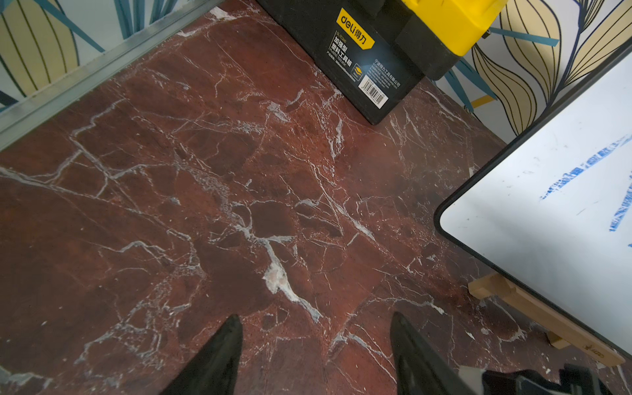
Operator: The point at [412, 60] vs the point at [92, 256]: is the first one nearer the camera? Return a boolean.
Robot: False
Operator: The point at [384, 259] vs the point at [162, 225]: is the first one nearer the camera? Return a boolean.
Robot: False
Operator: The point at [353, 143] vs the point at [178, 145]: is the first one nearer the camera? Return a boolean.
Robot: False
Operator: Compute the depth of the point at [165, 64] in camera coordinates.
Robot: The point at [165, 64] sits about 23.7 cm away.
